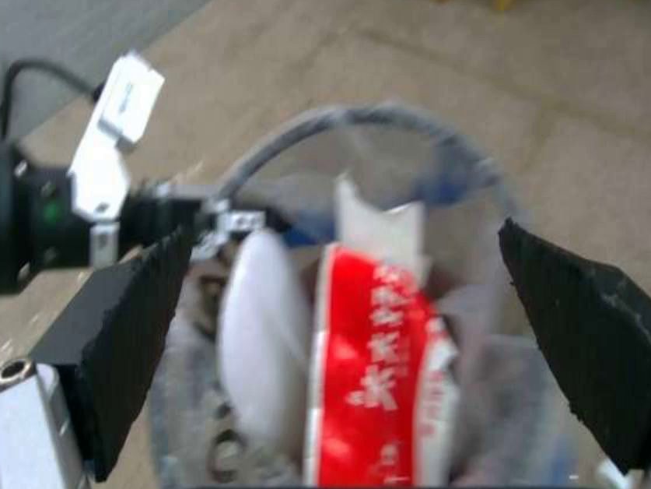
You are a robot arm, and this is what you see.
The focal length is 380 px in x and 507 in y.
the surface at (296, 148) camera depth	30 cm.
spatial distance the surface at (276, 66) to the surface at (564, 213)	78 cm.
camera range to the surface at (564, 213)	72 cm.
